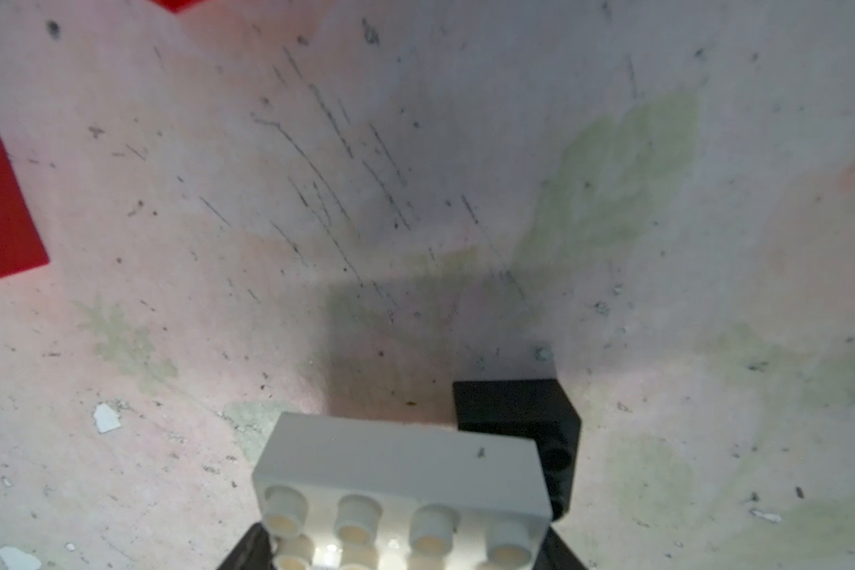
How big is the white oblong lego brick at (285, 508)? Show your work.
Real size ≈ 1.1 cm
Edges: (282, 537), (288, 487)
Apparent size = √((288 - 282)² + (537 - 487)²) = 50 px
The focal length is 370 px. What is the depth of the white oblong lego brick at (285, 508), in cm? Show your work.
Depth = focal length · real size / apparent size = 370 · 1.1 / 50 = 8.1 cm
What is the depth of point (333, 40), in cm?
8.5
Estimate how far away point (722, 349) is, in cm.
10.5
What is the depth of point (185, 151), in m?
0.10
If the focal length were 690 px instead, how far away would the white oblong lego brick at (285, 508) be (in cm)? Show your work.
Depth = focal length · real size / apparent size = 690 · 1.1 / 50 = 15.2 cm
